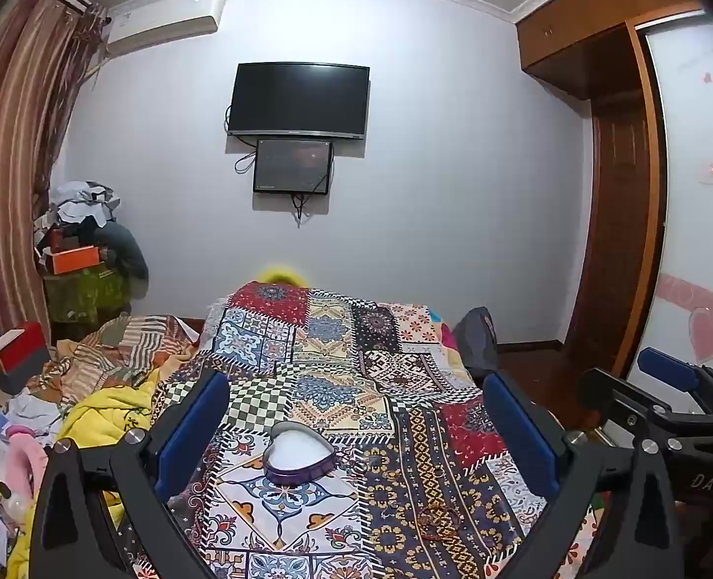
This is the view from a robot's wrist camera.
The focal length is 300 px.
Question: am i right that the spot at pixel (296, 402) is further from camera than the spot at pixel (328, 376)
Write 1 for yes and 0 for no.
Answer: 0

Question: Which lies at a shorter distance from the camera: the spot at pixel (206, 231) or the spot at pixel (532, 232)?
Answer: the spot at pixel (206, 231)

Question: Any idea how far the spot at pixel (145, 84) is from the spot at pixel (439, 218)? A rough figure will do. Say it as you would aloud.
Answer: two hundred six centimetres

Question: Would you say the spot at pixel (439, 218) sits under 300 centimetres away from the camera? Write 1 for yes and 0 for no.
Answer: 1

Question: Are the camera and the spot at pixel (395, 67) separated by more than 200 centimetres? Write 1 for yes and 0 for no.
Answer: 0

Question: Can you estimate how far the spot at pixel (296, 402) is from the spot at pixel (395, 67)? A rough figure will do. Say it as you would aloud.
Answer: one hundred seventy-seven centimetres

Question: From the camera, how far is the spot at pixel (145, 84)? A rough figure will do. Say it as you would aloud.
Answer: one hundred twenty-one centimetres

